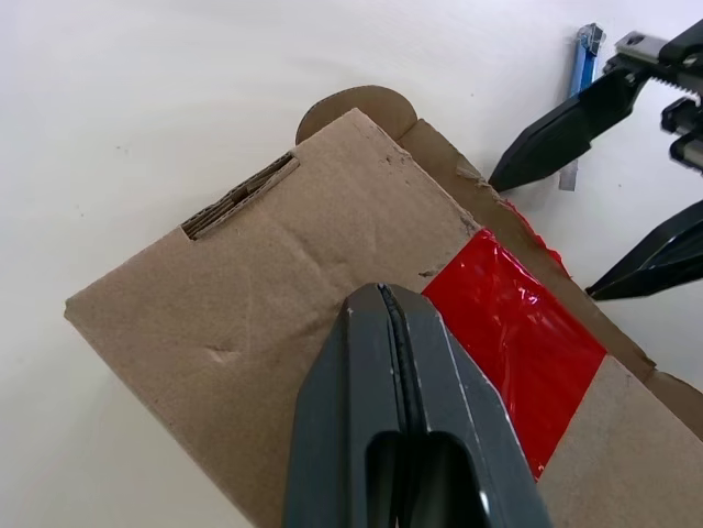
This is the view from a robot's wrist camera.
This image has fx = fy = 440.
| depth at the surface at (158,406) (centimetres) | 8.7 |
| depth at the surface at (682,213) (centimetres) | 15.5 |
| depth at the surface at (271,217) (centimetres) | 10.7 |
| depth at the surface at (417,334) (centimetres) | 7.1 |
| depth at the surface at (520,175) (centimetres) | 21.0 |
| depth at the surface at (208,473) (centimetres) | 8.3 |
